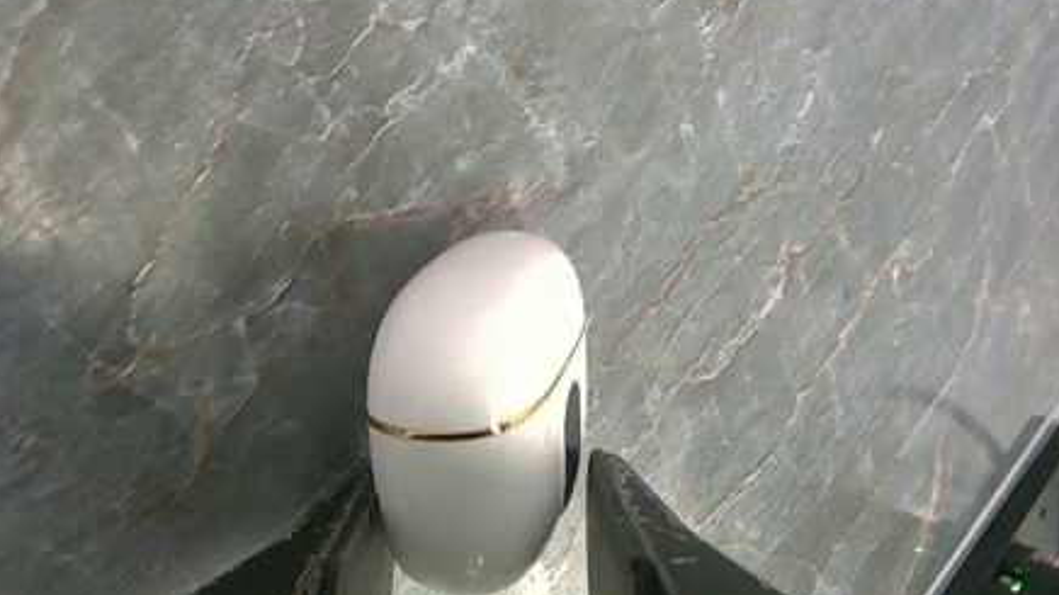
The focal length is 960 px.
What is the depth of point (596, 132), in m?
0.17
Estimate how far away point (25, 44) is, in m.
0.10
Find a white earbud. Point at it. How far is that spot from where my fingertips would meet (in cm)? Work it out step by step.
Where the fingertips would meet: pixel (489, 479), depth ≈ 14.9 cm
White earbud: pixel (477, 375), depth ≈ 12.1 cm
Ahead = object depth − fingertip depth = 12.1 − 14.9 = -2.8 cm
Right of the fingertips ≈ -0.1 cm
Down from the fingertips ≈ -1.7 cm
Total distance = √(ahead² + right² + down²) = √((-2.8)² + (-0.1)² + (-1.7)²) = 3.3 cm
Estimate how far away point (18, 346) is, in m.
0.11
